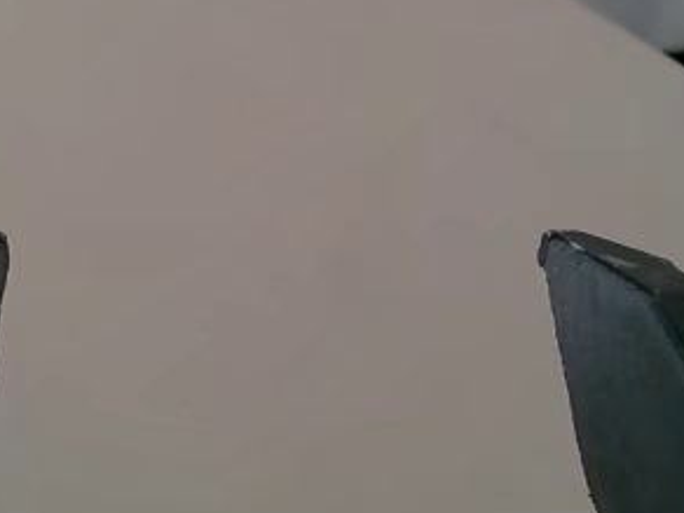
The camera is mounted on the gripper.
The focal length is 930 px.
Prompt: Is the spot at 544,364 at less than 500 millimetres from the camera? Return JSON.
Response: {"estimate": true}

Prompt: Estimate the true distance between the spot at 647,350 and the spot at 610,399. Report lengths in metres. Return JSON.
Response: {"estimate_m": 0.010}

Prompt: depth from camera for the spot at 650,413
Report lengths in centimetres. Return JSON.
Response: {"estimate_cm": 10.0}

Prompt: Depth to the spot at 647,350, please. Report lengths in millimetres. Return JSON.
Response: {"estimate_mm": 100}

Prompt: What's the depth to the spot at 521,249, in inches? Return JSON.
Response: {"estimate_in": 10.9}

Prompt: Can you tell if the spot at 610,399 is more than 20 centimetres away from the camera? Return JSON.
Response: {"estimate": false}

